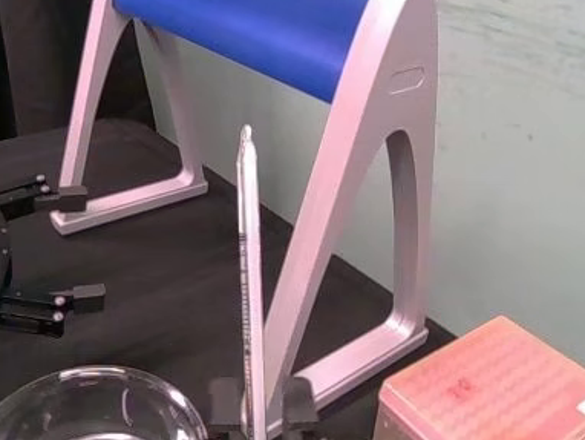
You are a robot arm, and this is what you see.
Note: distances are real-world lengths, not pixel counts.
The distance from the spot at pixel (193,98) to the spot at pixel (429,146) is 34.6 inches.
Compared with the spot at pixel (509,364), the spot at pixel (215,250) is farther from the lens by 6.5 inches.
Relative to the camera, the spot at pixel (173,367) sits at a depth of 16.8 inches.
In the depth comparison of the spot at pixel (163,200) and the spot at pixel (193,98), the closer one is the spot at pixel (163,200).
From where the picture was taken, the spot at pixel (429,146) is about 13.9 inches away.
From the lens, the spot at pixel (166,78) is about 21.8 inches away.
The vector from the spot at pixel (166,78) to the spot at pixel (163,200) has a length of 4.9 inches.
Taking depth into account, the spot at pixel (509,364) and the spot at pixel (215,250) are 10.5 inches apart.
